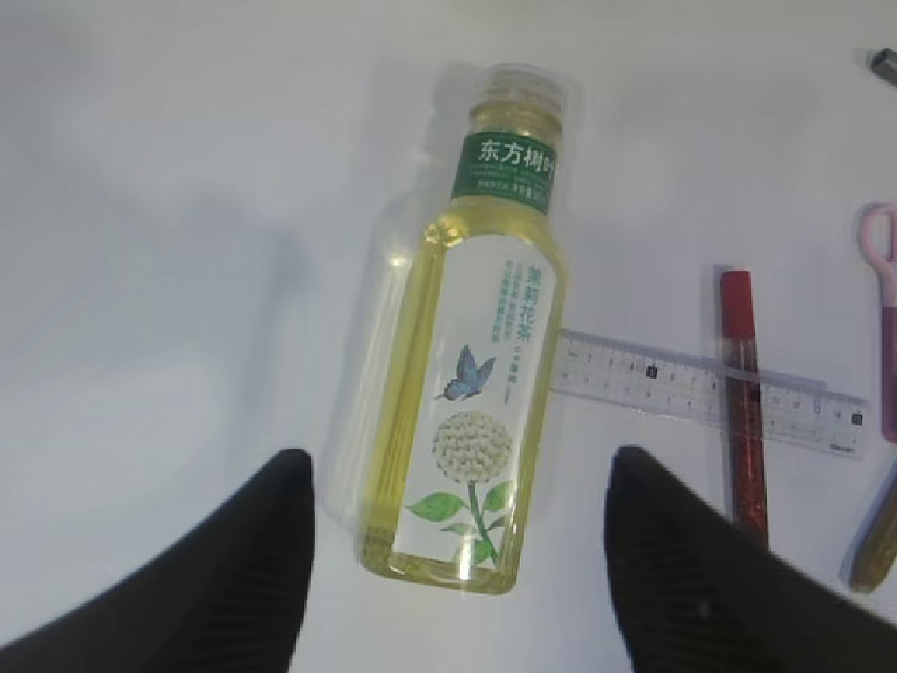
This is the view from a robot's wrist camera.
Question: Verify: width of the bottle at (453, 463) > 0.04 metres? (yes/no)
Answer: Yes.

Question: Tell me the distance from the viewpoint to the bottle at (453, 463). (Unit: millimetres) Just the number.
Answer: 244

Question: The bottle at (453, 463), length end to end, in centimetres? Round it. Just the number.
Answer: 20

